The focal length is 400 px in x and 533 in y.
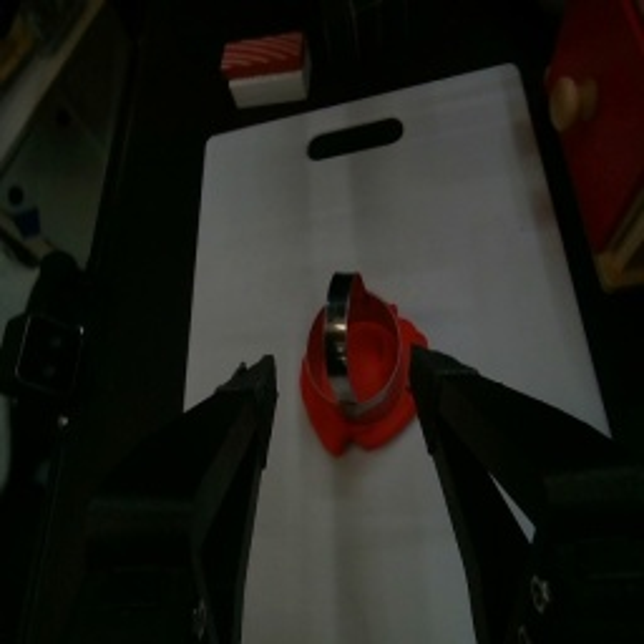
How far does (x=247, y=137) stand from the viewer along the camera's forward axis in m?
0.38

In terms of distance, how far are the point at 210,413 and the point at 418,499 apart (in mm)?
168

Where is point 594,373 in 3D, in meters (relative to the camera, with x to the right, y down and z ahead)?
(0.161, 0.023, 0.230)

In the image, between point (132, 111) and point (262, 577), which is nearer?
point (262, 577)

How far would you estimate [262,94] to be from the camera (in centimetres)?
37.6

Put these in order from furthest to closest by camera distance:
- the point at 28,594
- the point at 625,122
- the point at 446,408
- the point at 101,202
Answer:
1. the point at 101,202
2. the point at 28,594
3. the point at 625,122
4. the point at 446,408

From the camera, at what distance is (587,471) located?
72 mm

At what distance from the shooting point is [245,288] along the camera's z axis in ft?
1.03

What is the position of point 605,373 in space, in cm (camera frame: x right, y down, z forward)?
(16.6, 2.3, 22.9)

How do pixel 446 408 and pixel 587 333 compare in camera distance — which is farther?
pixel 587 333

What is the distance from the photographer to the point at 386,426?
0.785 ft

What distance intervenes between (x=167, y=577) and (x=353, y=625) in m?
0.18

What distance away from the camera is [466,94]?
32.9cm

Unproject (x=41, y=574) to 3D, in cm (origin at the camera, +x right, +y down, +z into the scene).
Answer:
(-19.3, 13.1, 26.8)

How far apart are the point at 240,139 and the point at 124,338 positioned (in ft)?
0.57

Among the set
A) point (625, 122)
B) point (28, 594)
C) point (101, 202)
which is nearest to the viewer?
point (625, 122)

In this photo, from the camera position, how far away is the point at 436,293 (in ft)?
0.90

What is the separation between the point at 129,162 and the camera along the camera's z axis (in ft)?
1.33

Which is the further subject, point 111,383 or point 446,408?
point 111,383

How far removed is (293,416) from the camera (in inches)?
10.52

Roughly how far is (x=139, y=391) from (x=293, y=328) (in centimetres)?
12.6

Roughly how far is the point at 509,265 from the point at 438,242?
0.05m

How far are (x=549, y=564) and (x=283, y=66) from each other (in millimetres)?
357
